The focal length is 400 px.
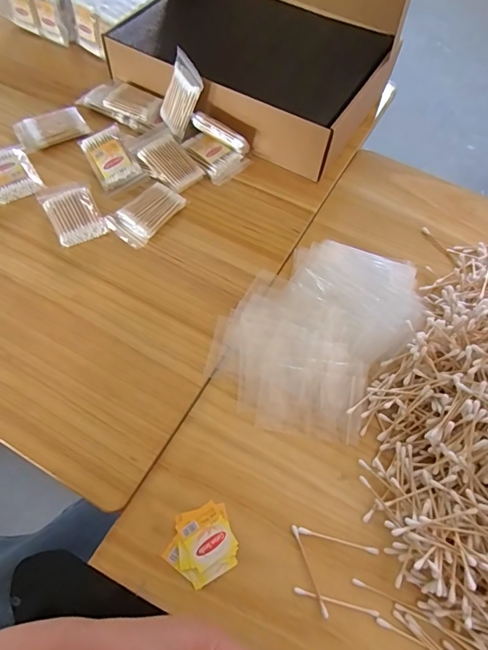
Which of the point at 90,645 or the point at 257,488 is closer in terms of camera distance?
the point at 90,645

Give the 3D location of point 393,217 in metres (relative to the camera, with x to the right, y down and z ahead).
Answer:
(0.199, -0.143, 0.536)

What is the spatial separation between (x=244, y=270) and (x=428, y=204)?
0.28 metres

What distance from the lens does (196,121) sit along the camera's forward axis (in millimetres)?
532

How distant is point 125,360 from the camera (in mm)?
417

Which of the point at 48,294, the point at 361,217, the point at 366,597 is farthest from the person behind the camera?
the point at 361,217

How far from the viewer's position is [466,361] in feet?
1.26

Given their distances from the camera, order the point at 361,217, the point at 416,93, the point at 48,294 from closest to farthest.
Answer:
the point at 48,294, the point at 361,217, the point at 416,93

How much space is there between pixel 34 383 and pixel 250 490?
0.23 metres

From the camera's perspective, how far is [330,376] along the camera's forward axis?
411 mm

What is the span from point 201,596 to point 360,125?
63.4 cm

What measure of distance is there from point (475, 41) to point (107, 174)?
5.930ft

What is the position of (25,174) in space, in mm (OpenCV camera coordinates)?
(-276, -191, 511)

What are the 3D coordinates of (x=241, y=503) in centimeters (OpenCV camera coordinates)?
(-0.2, 16.4, 36.9)

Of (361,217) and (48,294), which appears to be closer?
(48,294)

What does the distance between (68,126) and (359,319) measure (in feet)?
1.54

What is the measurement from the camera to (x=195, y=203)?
0.52 m

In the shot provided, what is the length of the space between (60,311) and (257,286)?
217 mm

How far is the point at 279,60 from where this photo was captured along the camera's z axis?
56.6 centimetres

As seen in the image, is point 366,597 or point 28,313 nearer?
point 366,597

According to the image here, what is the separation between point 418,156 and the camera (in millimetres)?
1259

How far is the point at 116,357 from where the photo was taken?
1.371 ft

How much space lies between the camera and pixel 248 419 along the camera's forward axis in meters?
0.40
